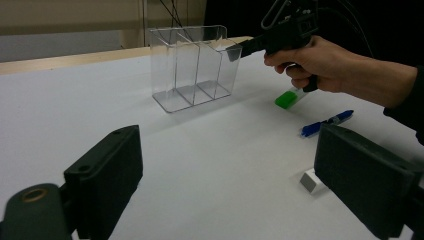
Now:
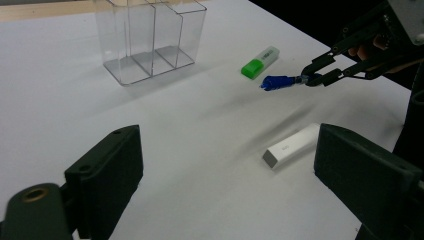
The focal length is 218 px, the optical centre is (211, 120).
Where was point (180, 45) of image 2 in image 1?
[218, 80]
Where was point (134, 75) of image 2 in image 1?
[178, 104]
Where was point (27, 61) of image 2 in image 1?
[94, 94]
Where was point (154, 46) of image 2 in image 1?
[196, 80]
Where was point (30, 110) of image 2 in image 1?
[94, 131]
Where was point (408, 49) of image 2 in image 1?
moved
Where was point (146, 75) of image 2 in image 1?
[188, 104]
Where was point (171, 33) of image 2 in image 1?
[211, 68]
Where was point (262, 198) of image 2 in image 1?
[301, 222]
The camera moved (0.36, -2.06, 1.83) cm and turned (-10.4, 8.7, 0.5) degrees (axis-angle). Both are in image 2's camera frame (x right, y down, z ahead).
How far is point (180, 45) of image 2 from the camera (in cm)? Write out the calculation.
Match in image 1: (218, 80)
Lens distortion: small
Corrected for the turn = (218, 80) rotated by (10.4, -8.7, -0.5) degrees = (184, 37)
Parallax in y = 37 − 45 = -8 px, too small to triangulate
Depth by eye ≈ 29.9 cm
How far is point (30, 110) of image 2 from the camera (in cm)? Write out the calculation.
Match in image 1: (94, 131)
Lens distortion: small
Corrected for the turn = (94, 131) rotated by (10.4, -8.7, -0.5) degrees = (46, 92)
Parallax in y = 92 − 110 = -18 px
Pixels from centre = 92 − 120 = -28 px
Depth = (focal length × move down − pixels from centre × move ahead) ÷ parallax = (218 × (-2.06) − (-28) × 1.83) ÷ (-18) = (-449.08 − (-51.24)) ÷ (-18) = -397.84 ÷ (-18) = 22.1 cm
